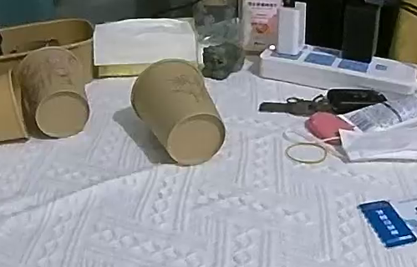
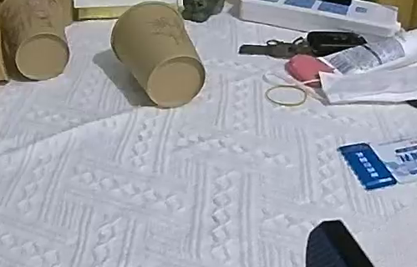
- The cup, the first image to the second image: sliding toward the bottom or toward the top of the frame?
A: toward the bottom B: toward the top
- B
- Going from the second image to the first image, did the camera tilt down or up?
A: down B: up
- B
